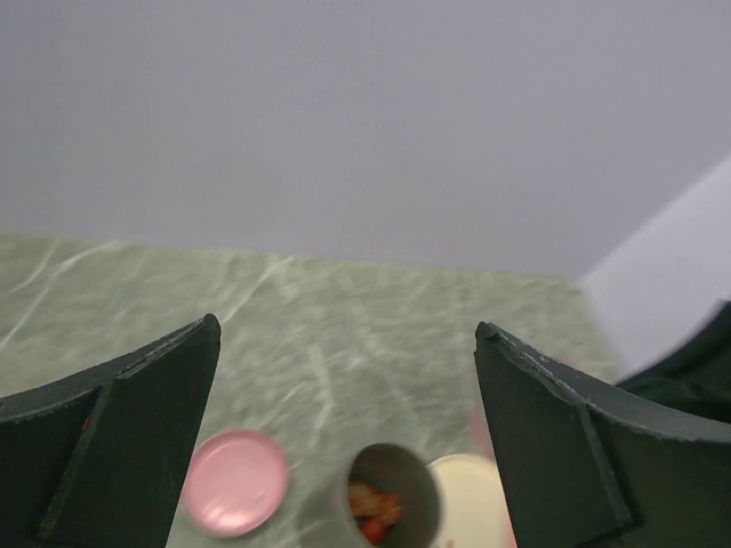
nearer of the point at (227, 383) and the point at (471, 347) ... The point at (227, 383)
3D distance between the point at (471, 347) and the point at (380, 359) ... 184 mm
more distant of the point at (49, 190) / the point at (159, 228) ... The point at (159, 228)
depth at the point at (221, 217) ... 663 mm
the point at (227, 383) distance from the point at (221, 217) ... 243 mm
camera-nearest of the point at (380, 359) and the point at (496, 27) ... The point at (496, 27)
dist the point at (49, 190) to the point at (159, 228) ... 140 mm
